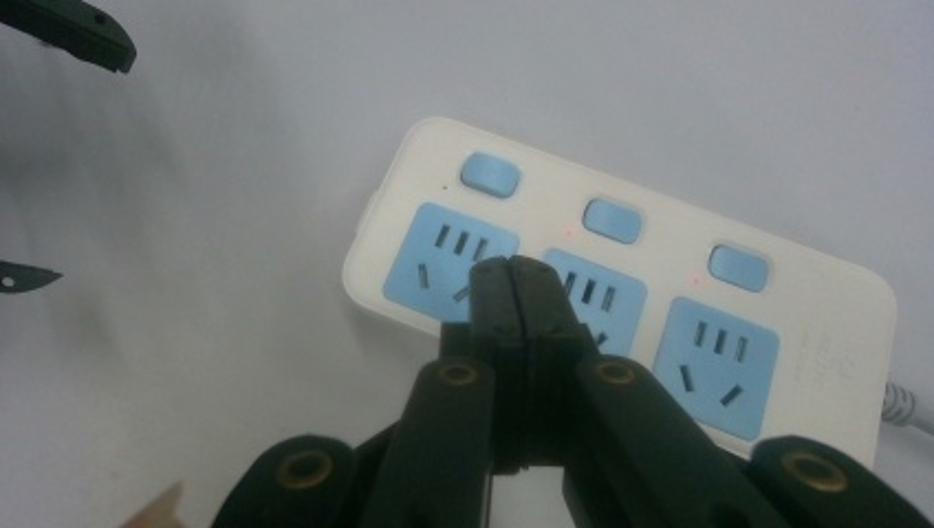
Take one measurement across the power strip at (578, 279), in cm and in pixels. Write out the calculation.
True size ≈ 16.6 cm
Edges: (371, 203), (882, 391)
Size in pixels = sqrt((882 - 371)^2 + (391 - 203)^2) = 544 px
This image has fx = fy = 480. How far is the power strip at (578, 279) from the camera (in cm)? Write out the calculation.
Depth = focal length * true size / size in pixels = 480 * 16.6 / 544 = 14.6 cm
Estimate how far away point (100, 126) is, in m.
0.192
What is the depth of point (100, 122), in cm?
19.3
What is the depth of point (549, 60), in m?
0.203
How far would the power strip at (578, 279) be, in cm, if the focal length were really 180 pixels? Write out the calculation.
Depth = focal length * true size / size in pixels = 180 * 16.6 / 544 = 5.5 cm
